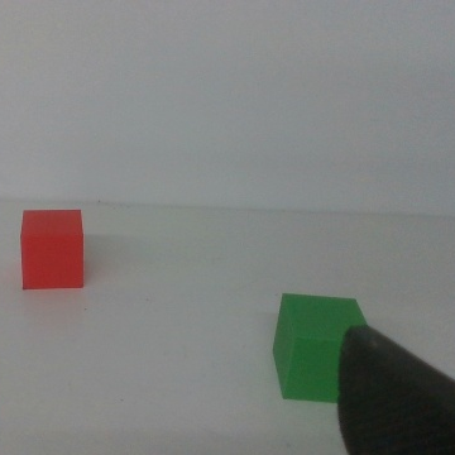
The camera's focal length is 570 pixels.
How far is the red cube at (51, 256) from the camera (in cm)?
50.3
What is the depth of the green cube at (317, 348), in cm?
38.6
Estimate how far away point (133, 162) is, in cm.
64.0
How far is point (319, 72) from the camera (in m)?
0.599
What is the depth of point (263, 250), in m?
0.575
